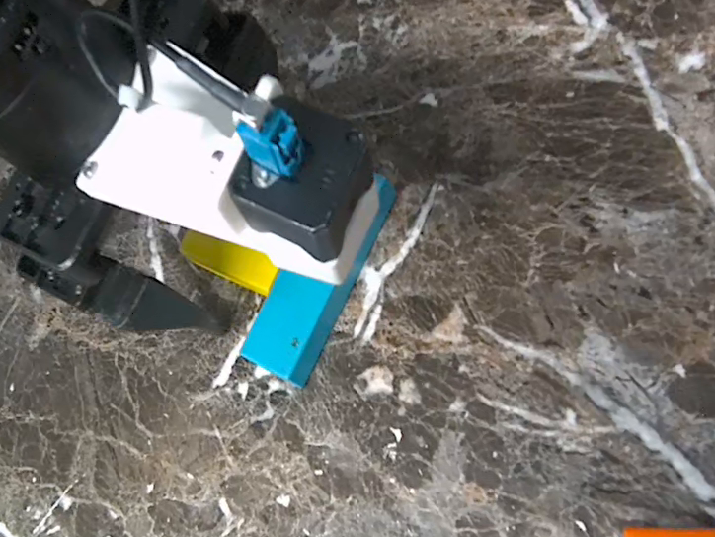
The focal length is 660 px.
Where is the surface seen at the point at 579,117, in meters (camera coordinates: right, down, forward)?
(0.085, -0.054, 0.276)

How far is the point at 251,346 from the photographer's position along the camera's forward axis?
0.280 m

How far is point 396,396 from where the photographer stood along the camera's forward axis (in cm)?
26.2

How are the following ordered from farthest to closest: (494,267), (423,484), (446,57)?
1. (446,57)
2. (494,267)
3. (423,484)

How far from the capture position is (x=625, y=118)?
0.882 ft

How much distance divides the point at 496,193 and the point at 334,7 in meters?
0.142

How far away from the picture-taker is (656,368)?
230 mm

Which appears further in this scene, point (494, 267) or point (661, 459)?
point (494, 267)

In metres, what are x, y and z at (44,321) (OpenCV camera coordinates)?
(-0.178, 0.029, 0.360)

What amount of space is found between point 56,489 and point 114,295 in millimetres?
134

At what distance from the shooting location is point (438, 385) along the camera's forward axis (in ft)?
0.842

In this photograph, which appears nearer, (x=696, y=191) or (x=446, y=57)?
(x=696, y=191)

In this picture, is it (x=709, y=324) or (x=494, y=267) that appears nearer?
(x=709, y=324)

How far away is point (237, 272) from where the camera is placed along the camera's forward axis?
0.298 m

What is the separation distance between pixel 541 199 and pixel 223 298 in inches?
5.82

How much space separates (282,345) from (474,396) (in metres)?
0.080

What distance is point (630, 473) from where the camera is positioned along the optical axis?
220 mm

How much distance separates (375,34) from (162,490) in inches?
8.91

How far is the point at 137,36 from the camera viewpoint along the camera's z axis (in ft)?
0.723

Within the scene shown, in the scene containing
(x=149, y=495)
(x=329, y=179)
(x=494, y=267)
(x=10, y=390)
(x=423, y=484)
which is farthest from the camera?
(x=10, y=390)

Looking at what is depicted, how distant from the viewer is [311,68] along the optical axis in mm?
347

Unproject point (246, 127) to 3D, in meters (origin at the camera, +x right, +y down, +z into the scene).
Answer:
(-0.033, -0.038, 0.196)

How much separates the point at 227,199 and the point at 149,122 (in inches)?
1.81
